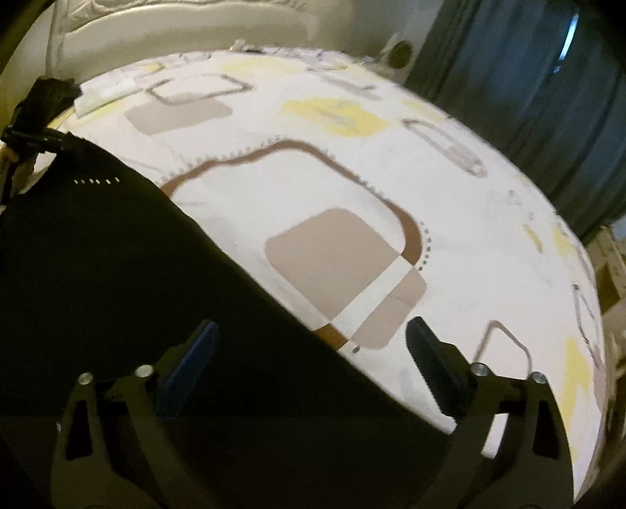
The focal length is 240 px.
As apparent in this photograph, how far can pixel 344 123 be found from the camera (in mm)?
403

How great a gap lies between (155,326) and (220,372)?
5.9 cm

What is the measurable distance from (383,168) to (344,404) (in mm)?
312

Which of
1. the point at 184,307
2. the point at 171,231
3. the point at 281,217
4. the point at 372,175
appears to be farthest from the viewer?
the point at 372,175

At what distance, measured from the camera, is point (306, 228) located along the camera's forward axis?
0.229 metres

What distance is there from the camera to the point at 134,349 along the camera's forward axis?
12.5 centimetres

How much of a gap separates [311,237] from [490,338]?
9.06 inches

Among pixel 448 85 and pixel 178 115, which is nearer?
pixel 178 115

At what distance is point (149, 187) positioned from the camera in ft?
0.692

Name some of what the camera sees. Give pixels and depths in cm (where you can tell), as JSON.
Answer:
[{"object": "padded headboard", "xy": [196, 24]}, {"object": "bedspread", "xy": [391, 165], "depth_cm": 34.9}, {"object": "pants", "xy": [128, 281], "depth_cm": 15.2}]

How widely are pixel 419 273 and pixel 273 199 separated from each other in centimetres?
16.9

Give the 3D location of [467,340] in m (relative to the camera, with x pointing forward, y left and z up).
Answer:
(0.197, -0.157, -0.090)

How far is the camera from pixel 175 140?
27.1 cm

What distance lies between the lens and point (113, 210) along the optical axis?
0.182 meters

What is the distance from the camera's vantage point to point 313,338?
169 mm

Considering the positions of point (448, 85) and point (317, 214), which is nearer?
point (317, 214)

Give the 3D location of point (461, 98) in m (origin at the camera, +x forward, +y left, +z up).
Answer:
(1.722, -1.492, 1.561)

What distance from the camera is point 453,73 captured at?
1614mm
